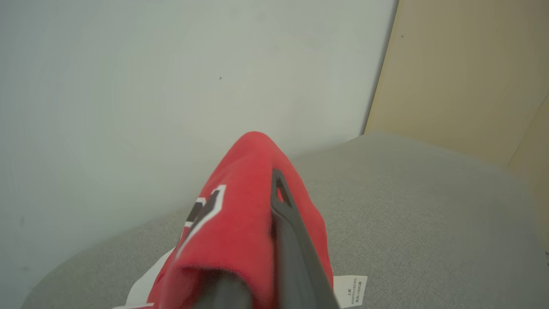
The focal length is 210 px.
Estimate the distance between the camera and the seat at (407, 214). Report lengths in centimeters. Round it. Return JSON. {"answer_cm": 39}
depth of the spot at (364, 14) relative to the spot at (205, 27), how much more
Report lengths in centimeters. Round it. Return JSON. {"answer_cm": 29}
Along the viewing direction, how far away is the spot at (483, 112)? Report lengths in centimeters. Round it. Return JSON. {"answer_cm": 68}
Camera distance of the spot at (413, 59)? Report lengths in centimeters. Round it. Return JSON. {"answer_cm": 77}
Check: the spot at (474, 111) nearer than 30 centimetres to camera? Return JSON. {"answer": false}
